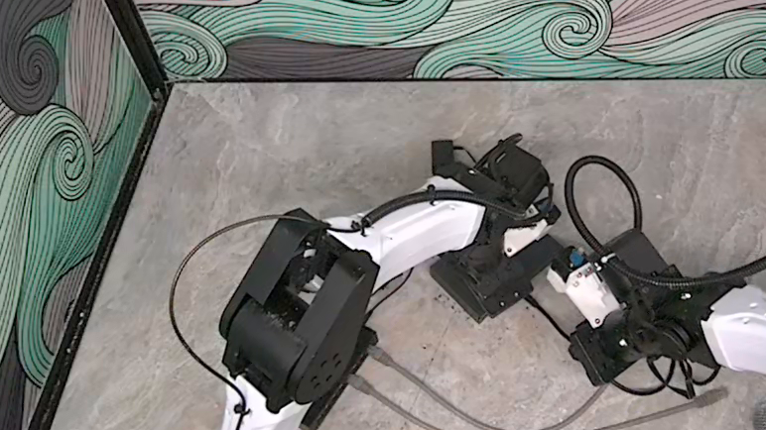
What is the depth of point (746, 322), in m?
0.602
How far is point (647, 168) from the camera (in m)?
1.135
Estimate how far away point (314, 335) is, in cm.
54.1
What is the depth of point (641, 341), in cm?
74.2
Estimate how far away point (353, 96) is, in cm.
123.2
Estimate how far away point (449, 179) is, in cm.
72.3
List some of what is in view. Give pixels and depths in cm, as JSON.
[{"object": "upper grey ethernet cable", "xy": [445, 399], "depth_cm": 88.6}]
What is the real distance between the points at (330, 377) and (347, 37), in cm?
78.1
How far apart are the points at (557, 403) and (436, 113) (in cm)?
51.8
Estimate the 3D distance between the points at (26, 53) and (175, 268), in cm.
34.4
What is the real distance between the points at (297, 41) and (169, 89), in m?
0.239
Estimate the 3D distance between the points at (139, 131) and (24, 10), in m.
0.344
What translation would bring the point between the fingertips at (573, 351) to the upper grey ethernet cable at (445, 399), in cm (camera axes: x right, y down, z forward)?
-15.9, 5.6, -1.3
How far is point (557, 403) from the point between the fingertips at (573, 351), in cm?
6.6
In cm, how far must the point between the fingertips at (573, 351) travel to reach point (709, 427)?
18.3
